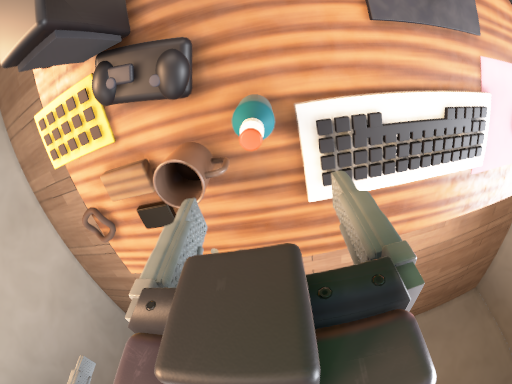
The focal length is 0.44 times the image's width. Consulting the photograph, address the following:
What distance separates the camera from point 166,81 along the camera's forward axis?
0.306m

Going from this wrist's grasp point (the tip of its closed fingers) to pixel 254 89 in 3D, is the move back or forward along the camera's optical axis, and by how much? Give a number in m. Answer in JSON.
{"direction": "forward", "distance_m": 0.205}

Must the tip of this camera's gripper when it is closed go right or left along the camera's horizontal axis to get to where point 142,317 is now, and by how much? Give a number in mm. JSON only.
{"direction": "left", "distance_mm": 47}

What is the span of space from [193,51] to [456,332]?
3.895m

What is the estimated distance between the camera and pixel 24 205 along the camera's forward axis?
1.255 metres

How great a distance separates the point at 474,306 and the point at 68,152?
4.434 meters

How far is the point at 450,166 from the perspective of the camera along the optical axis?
40.1 cm

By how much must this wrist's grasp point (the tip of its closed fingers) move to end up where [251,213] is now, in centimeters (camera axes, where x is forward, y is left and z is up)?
(33.6, 1.6, -4.0)

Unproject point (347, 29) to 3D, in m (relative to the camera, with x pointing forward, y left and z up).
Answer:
(0.299, -0.159, 0.282)

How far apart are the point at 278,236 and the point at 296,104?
30.4 cm

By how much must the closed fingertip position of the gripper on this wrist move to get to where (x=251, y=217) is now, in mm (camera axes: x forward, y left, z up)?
(342, 16, -50)

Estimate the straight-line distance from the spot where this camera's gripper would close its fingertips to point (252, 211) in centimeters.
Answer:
33.5

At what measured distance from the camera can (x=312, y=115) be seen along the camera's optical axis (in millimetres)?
367

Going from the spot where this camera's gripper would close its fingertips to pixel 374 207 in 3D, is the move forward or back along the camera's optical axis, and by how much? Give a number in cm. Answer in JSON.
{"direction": "back", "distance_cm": 5.4}

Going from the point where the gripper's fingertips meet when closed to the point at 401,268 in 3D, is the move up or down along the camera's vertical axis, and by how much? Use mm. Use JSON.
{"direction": "down", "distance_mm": 22}

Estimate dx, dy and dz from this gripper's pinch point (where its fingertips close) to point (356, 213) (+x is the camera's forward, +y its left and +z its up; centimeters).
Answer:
(-5.4, -4.3, -0.4)

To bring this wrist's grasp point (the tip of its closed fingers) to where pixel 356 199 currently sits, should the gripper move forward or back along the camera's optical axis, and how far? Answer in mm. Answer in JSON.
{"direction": "back", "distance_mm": 46}

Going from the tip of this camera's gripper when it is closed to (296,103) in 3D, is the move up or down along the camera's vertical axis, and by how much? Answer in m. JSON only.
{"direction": "up", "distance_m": 0.160}

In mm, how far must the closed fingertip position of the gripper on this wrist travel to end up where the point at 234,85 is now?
281

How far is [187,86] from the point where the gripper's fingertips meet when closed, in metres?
0.279
